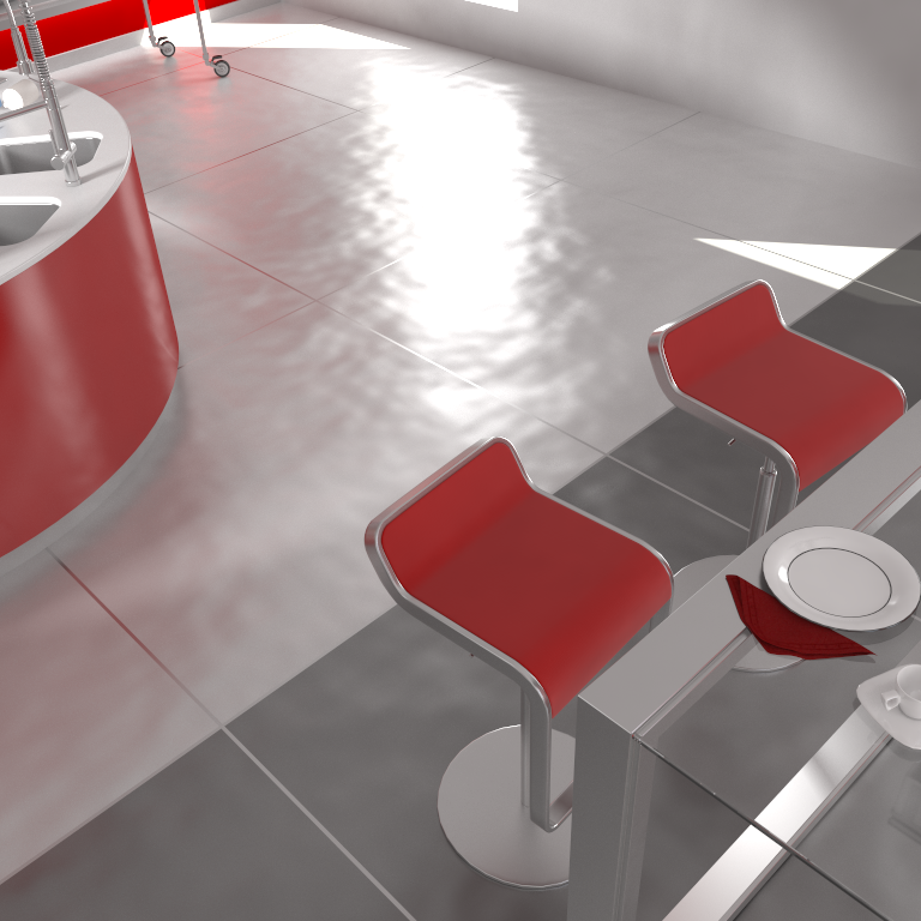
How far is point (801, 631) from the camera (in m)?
1.473
